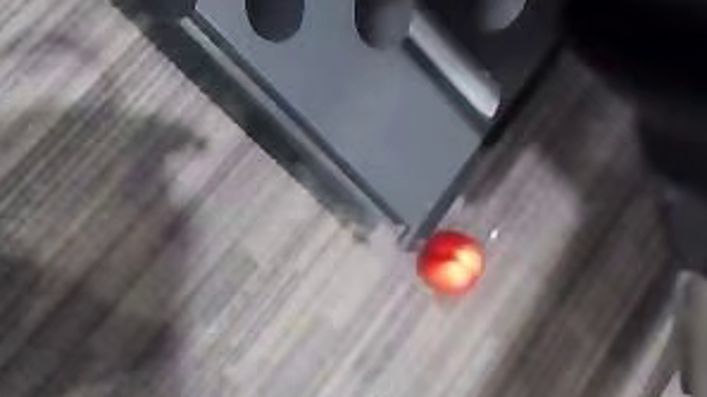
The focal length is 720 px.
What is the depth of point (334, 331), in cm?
70.5
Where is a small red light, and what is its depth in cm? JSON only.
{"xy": [453, 262], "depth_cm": 71.9}
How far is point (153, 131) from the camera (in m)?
0.608
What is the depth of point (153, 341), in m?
0.629
